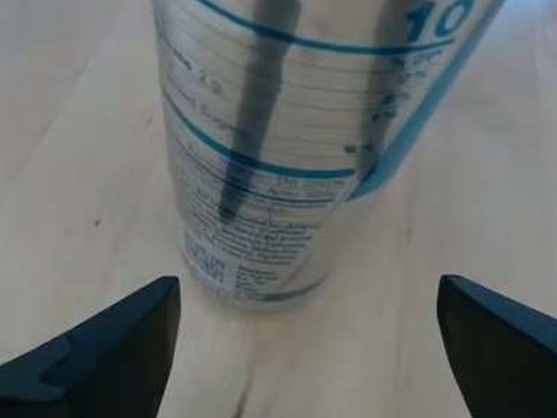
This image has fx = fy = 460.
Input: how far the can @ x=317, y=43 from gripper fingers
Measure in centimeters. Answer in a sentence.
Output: The gap between the jaw tips and the can @ x=317, y=43 is about 6.4 centimeters.
